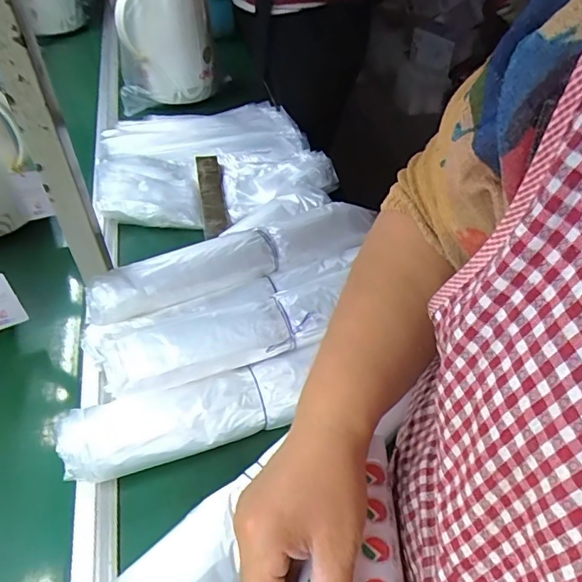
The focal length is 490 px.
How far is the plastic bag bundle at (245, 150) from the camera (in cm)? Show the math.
Endpoints: (95, 190), (331, 161)
Real size ≈ 42.9 cm
Apparent size = √((331 - 95)² + (190 - 161)²) = 238 px
Distance = focal length · real size / apparent size = 490 · 42.9 / 238 = 88.3 cm
